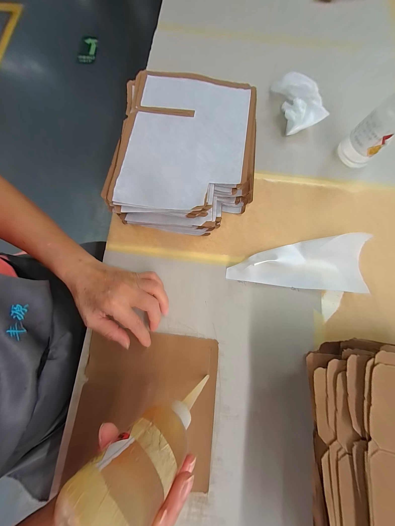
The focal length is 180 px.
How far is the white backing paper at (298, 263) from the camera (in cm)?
28.9
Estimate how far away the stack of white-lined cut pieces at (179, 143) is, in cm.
30.6
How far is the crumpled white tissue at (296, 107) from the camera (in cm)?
34.7
